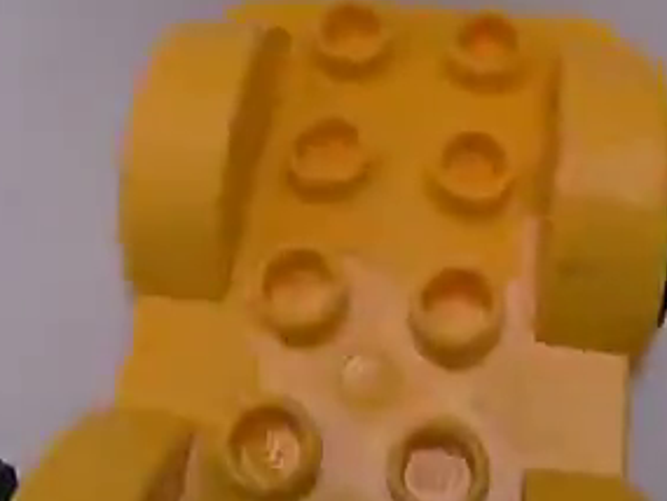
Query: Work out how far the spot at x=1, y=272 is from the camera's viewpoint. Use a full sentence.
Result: The spot at x=1, y=272 is at a depth of 125 millimetres.
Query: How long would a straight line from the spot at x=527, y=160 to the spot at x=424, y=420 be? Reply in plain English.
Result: Straight-line distance, the spot at x=527, y=160 to the spot at x=424, y=420: 30 millimetres.
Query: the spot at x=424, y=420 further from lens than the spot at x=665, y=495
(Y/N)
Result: N.
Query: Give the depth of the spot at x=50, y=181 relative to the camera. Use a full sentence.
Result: Along the camera's viewing axis, the spot at x=50, y=181 is 130 millimetres out.
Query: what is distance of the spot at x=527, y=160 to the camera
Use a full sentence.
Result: In camera coordinates, the spot at x=527, y=160 has a depth of 96 millimetres.
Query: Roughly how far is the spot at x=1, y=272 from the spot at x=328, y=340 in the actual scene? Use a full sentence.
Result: The spot at x=1, y=272 and the spot at x=328, y=340 are 56 millimetres apart.
